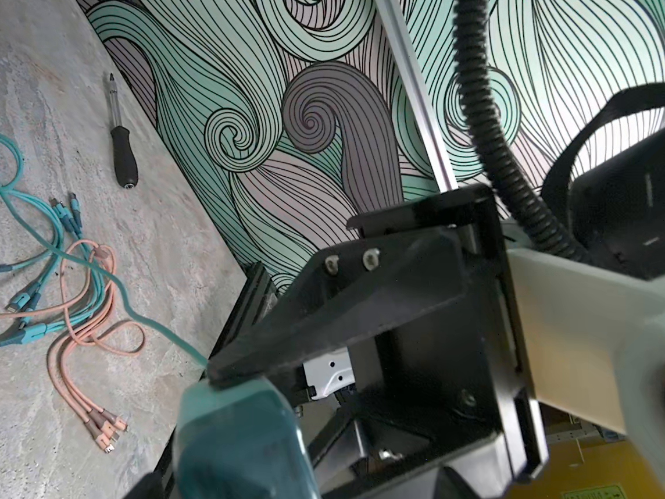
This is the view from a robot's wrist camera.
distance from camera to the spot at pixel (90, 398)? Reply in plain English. Approximately 376 mm.
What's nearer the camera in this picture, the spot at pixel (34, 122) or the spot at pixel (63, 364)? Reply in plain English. Going with the spot at pixel (63, 364).
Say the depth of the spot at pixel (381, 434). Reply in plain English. Close to 152 mm.
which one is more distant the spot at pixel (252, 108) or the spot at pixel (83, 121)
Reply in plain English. It would be the spot at pixel (252, 108).
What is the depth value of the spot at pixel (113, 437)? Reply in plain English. 376 mm or so.
